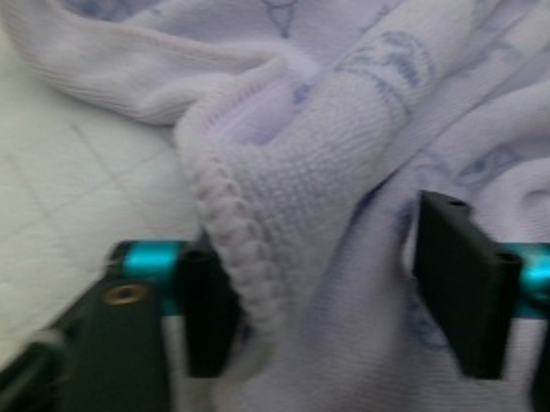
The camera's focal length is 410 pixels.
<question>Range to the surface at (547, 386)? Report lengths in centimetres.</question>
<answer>6.3</answer>
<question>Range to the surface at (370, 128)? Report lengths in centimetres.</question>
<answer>9.3</answer>
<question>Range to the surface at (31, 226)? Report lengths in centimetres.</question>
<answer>10.9</answer>
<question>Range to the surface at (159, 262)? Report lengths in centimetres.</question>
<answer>7.6</answer>
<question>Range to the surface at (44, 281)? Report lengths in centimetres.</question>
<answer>10.2</answer>
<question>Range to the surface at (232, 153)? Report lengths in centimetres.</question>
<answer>7.9</answer>
